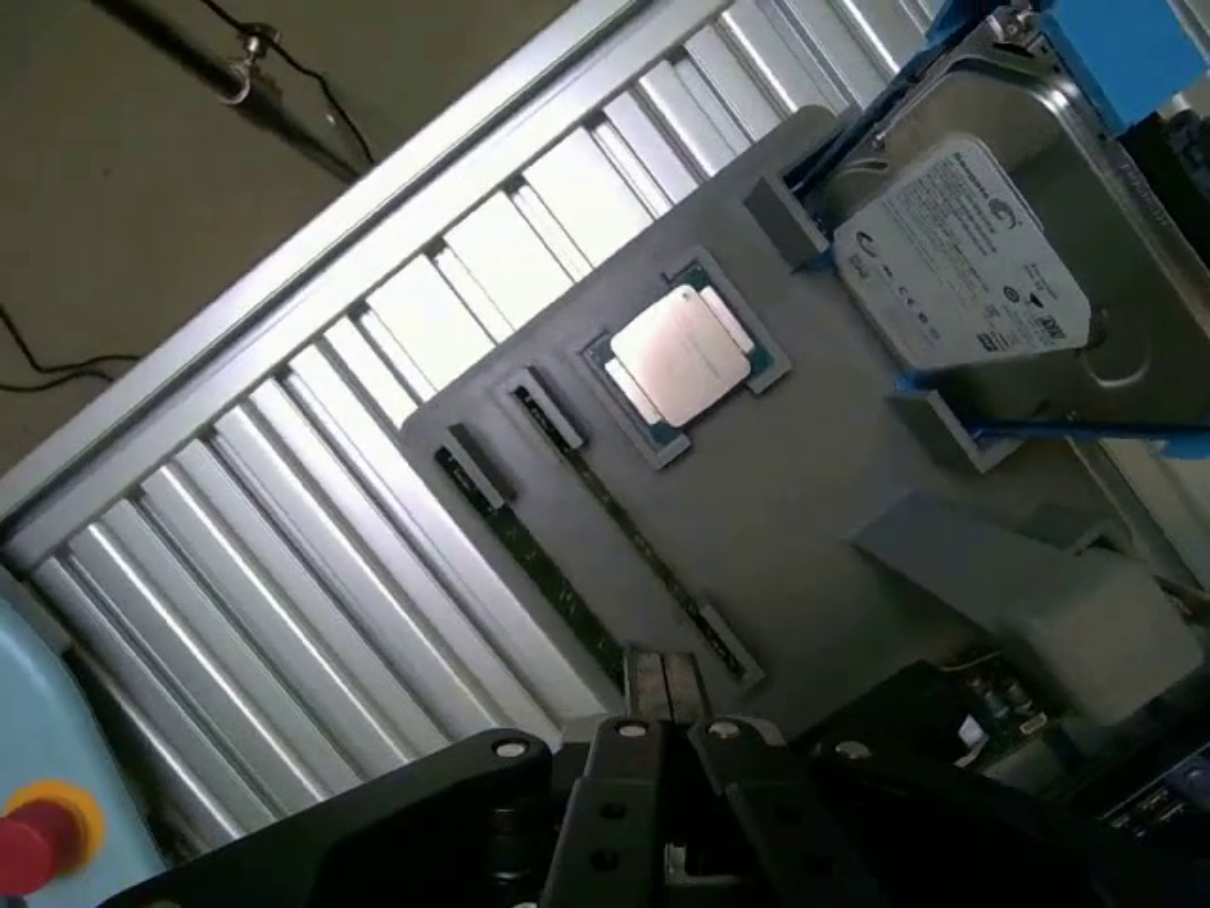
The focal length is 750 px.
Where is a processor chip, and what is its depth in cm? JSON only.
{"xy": [675, 354], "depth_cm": 27.2}
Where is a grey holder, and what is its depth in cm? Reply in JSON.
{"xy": [793, 490], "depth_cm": 29.0}
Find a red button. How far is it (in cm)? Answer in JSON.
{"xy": [36, 844], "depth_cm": 25.7}
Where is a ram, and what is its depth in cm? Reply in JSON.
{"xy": [639, 541], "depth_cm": 29.2}
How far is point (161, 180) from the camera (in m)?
1.116
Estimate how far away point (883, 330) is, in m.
0.270
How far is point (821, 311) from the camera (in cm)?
28.3
